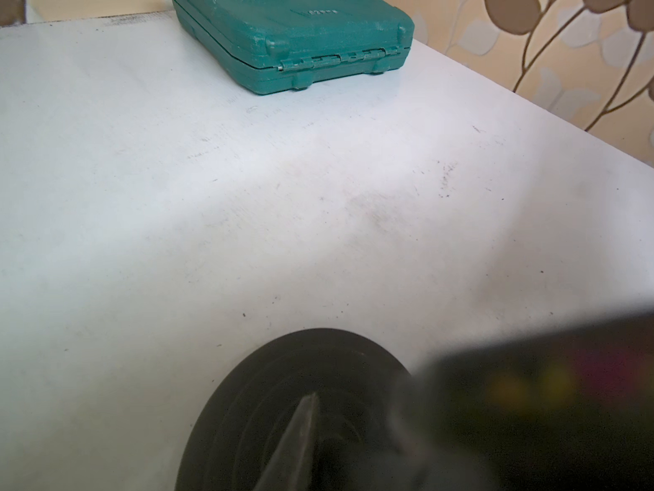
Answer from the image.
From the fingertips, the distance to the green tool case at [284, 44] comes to 11.6in.
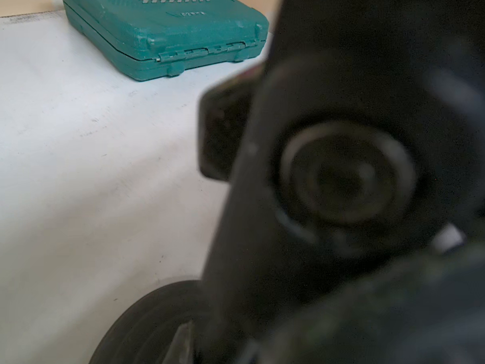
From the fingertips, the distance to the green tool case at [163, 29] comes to 12.0in.
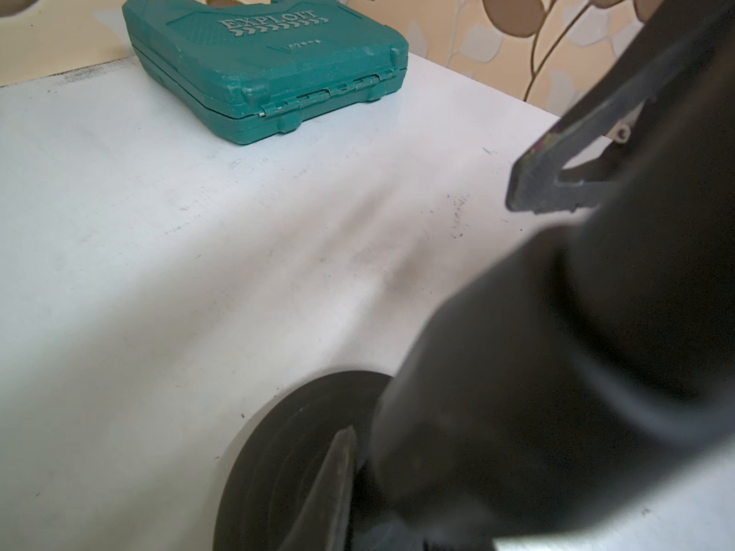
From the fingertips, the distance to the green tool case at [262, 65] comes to 11.7in.
